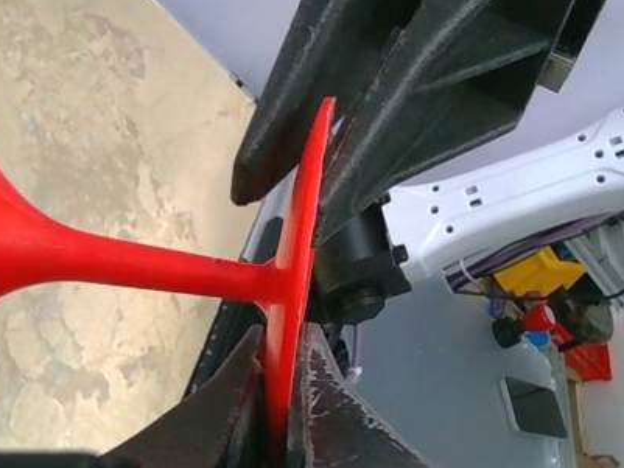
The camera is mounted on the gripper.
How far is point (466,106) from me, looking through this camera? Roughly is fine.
7 in.
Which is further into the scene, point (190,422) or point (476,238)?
Point (476,238).
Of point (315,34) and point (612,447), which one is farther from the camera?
Point (612,447).
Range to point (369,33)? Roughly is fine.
6 in.
